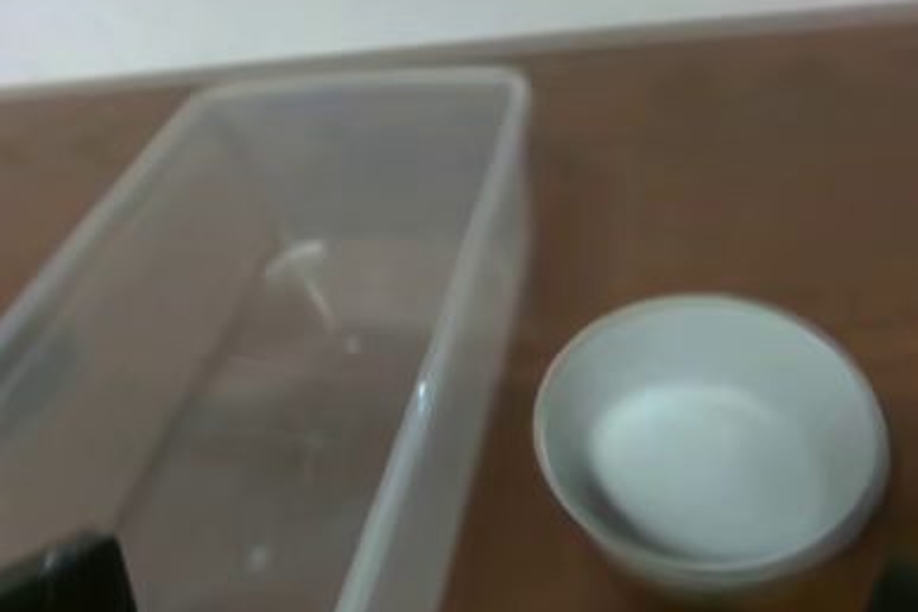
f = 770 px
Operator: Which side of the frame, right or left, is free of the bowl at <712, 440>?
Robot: Left
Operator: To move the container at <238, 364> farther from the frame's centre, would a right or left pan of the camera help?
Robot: Right
